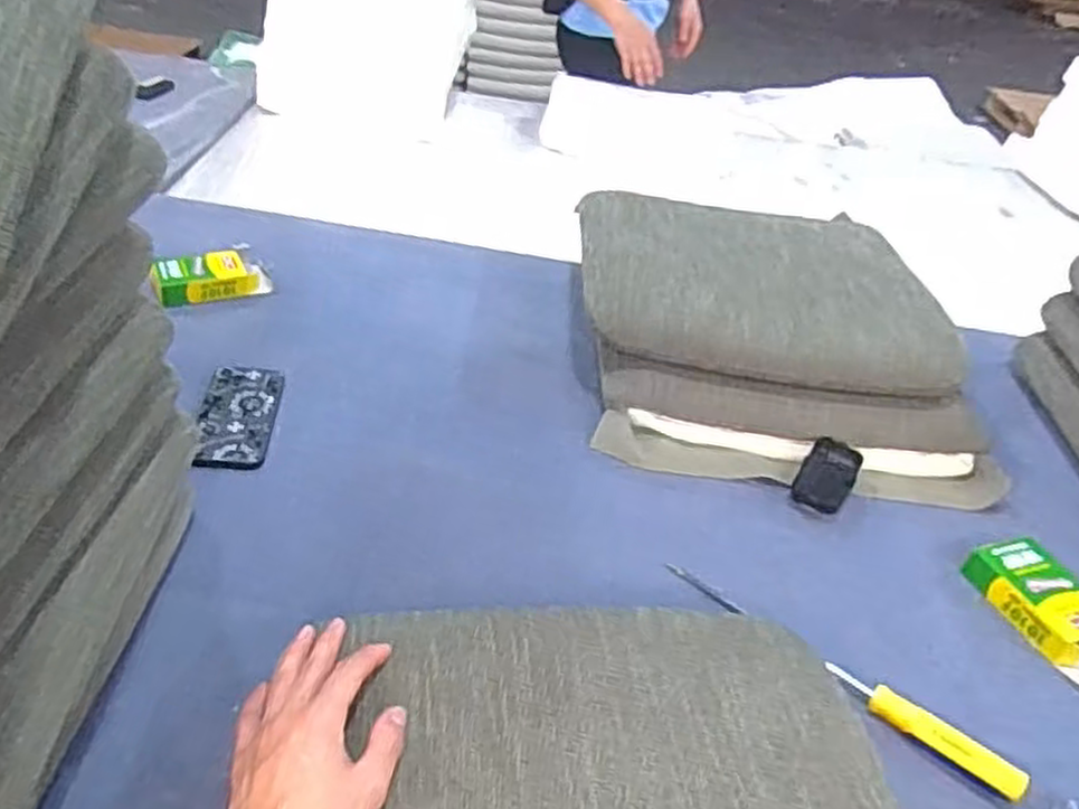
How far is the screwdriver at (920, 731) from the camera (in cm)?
67.1
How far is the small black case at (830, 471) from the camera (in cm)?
92.0
